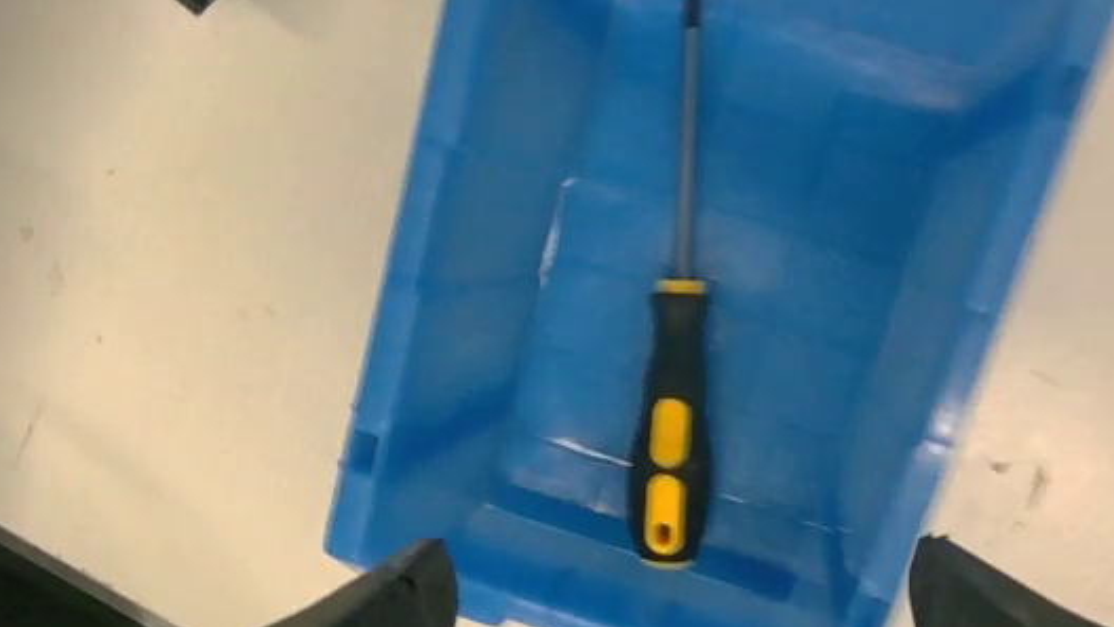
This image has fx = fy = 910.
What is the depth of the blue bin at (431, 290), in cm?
22.5
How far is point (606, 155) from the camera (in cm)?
33.2
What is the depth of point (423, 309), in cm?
24.3
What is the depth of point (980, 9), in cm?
25.8
